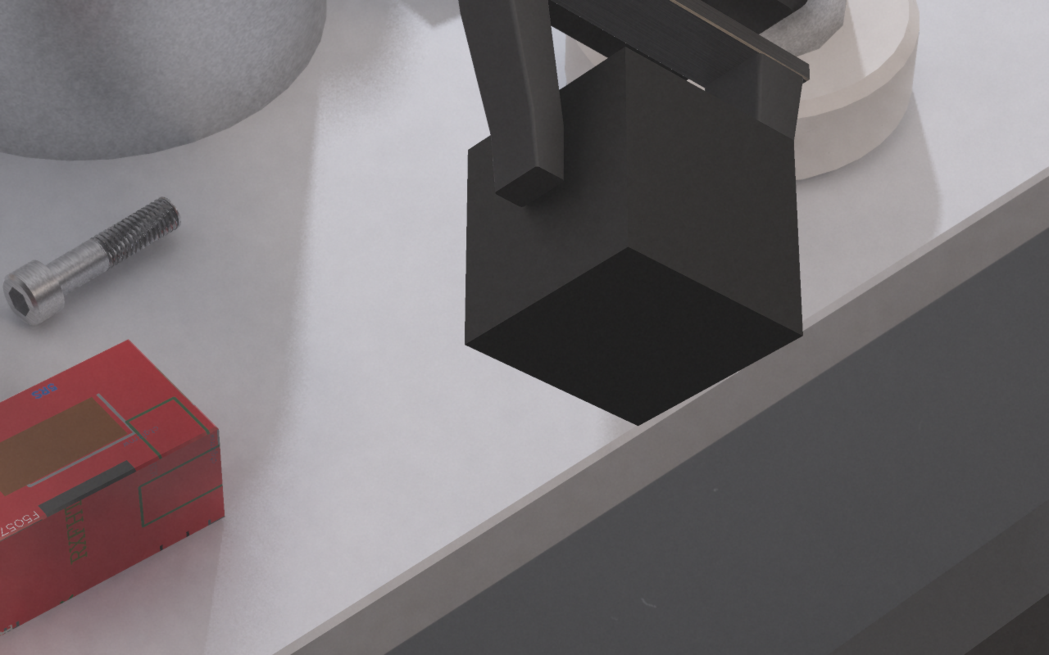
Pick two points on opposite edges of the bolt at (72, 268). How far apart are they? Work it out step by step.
Real size ≈ 6.4 cm
Opposite edges: (9, 306), (176, 208)
Apparent size = √((176 − 9)² + (306 − 208)²) = 194 px
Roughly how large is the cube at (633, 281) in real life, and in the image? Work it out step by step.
Real size ≈ 9.6 cm
Opposite edges: (633, 51), (633, 423)
Apparent size = 423 − 51 = 372 px
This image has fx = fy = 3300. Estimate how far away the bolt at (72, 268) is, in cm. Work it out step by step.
Distance = focal length × real size / apparent size = 3300 × 6.4 / 194 = 108.9 cm
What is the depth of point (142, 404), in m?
0.97
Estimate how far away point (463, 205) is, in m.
1.10
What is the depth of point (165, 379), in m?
0.98
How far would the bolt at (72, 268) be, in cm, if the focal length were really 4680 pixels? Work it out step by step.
Distance = focal length × real size / apparent size = 4680 × 6.4 / 194 = 154.4 cm
